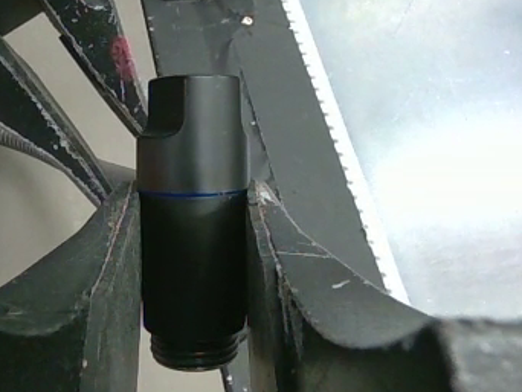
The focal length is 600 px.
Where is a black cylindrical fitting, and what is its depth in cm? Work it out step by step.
Pixel: (191, 165)
Edge pixels: (193, 77), (193, 369)
Size in pixels = 369 - 77 = 292 px
Actual size ~ 6.2 cm
Distance = focal length * actual size / size in pixels = 600 * 6.2 / 292 = 12.7 cm
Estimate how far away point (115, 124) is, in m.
0.41
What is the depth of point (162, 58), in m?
0.44
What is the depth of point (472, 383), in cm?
3.2
